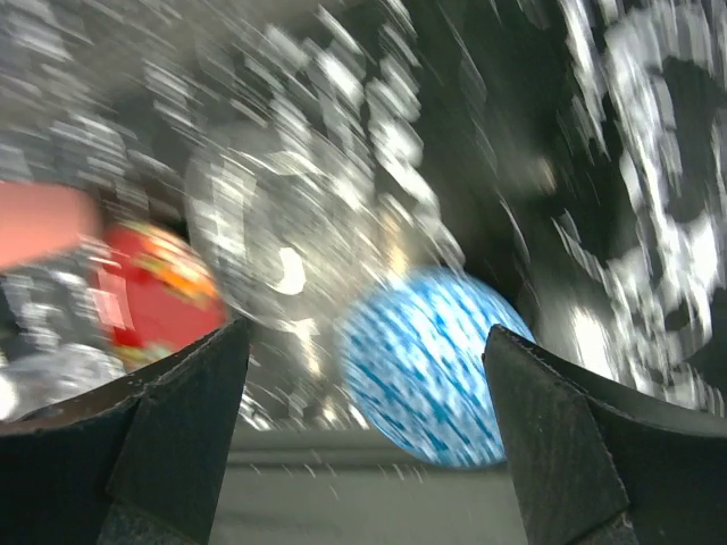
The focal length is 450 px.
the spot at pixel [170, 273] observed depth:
0.395 m
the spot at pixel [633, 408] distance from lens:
0.078 m
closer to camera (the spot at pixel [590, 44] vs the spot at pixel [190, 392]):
the spot at pixel [190, 392]
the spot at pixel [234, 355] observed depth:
0.135 m
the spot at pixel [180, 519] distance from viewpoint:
0.096 m
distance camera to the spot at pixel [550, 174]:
0.265 m
